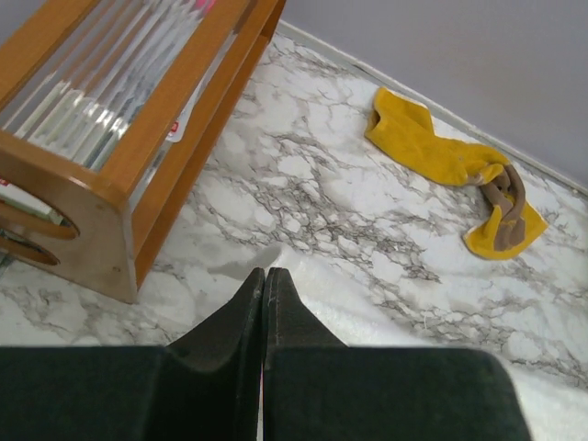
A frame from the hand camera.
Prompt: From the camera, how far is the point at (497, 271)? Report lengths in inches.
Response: 26.7 inches

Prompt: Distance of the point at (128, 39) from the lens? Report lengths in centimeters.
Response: 39.6 centimeters

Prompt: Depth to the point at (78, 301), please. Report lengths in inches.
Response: 17.7 inches

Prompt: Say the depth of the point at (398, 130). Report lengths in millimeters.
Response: 689 millimeters

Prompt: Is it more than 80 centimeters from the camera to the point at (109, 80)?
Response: no

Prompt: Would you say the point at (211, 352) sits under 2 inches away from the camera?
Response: no

